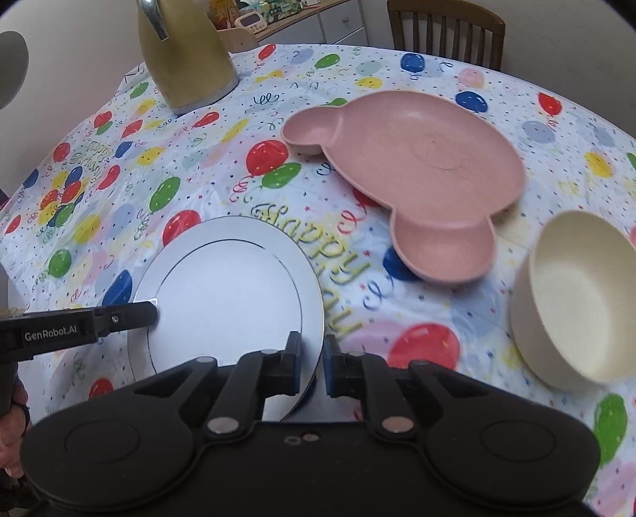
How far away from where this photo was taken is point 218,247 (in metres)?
0.190

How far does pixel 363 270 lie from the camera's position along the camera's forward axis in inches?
8.27

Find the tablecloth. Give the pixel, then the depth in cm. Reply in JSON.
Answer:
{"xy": [223, 131], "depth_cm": 35.5}

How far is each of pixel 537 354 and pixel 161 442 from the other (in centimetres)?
17.4

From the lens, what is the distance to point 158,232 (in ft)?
0.877

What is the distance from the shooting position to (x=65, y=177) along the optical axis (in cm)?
41.6

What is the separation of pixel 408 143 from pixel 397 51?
24.6cm

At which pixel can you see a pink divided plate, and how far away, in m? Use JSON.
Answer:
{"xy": [421, 159], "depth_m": 0.252}

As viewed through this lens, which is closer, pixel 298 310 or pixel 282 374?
pixel 282 374

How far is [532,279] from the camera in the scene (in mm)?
122

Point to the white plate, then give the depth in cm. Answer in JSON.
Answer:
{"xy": [227, 290], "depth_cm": 18.1}

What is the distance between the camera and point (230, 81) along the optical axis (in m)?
0.424

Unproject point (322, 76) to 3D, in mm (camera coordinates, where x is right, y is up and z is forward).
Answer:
(16, 292, 375)

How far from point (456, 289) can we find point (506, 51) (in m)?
1.054

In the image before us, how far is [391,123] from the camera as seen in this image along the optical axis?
274 millimetres

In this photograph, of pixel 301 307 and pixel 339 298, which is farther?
pixel 339 298

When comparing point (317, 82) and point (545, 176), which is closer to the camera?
point (545, 176)

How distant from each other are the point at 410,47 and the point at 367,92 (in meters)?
0.860

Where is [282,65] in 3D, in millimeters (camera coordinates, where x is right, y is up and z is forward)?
(-53, 367, 437)

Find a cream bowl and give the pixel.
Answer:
(576, 294)

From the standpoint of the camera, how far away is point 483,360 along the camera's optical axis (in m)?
0.159
